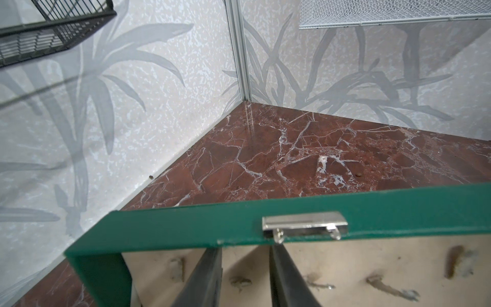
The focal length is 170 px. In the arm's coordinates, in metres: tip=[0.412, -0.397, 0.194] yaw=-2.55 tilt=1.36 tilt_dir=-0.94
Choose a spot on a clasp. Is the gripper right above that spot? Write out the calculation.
Clasp: at (304, 225)
Spot straight below the gripper: (244, 249)
Offset right in the picture ~ 0.029 m
Offset up in the picture ~ -0.006 m (measured parallel to the ground, though from here the point appears above the landing spot)
Picture right, in the arm's axes = (cos(yaw), sin(yaw)) = (cos(-2.55), sin(-2.55)) = (-0.830, -0.558)
Picture up, in the arm's axes = (-sin(yaw), cos(yaw)) = (0.558, -0.830)
Move = offset right * picture right + offset up * picture up = 0.029 * (-0.830, -0.558) + (-0.006) * (0.558, -0.830) = (-0.027, -0.011) m
Target = tip + move = (0.412, -0.397) + (-0.027, -0.011) = (0.385, -0.408) m
Distance to move = sqrt((-0.027)**2 + (-0.011)**2) = 0.029 m
Lined up (within 0.02 m)? 0.029 >= 0.02, so no
